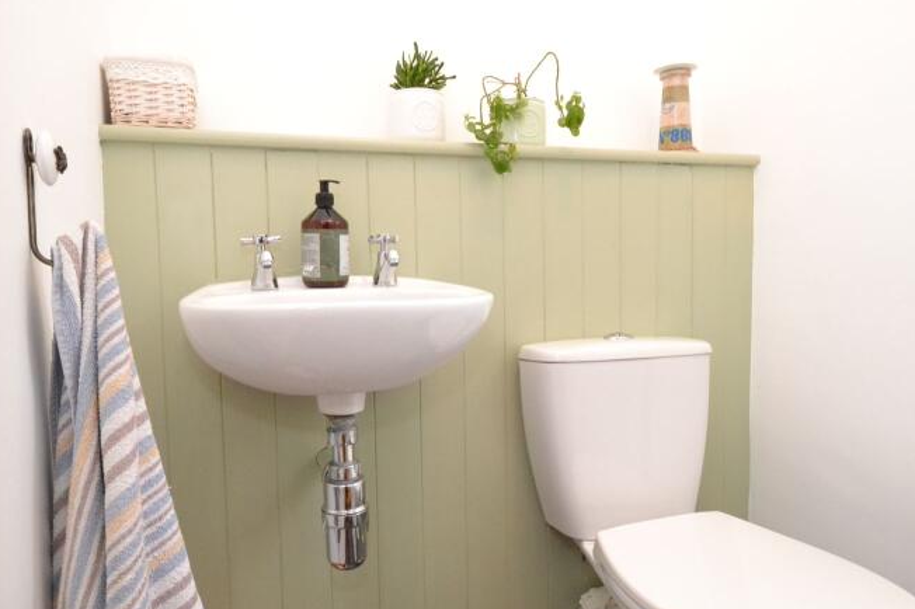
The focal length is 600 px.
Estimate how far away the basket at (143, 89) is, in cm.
98.2
